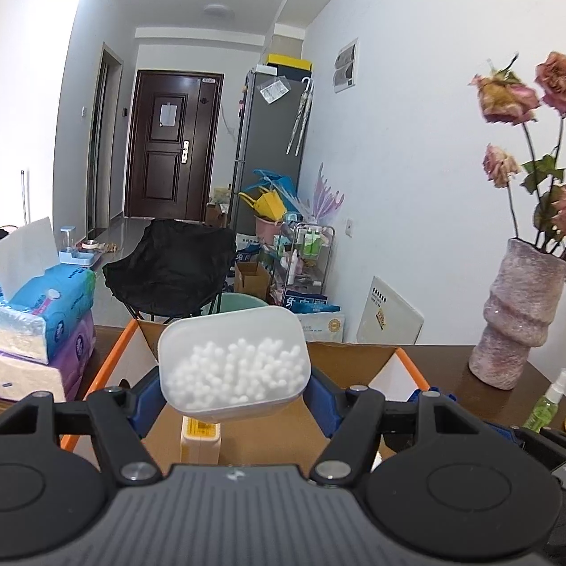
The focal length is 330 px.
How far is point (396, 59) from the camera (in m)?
1.142
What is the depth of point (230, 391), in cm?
12.2
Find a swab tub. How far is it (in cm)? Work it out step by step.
Position in the image: (233, 360)
Edges: (160, 379), (307, 350)
Size in pixels = sqrt((307 - 160)^2 + (379 - 350)^2) = 150 px
Actual size: about 5.9 cm
Distance from the camera = focal length * actual size / size in pixels = 330 * 5.9 / 150 = 13.0 cm
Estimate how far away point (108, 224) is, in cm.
364.4
